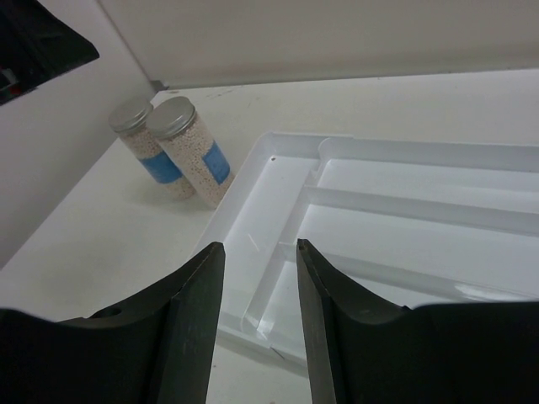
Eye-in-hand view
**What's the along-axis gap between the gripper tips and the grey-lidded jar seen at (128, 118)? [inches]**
10.4in.

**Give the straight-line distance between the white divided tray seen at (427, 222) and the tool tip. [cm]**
26.4cm.

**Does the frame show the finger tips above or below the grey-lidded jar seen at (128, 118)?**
Below.

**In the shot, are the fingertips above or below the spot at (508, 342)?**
Above.

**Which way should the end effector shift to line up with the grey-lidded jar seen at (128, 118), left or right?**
Left.

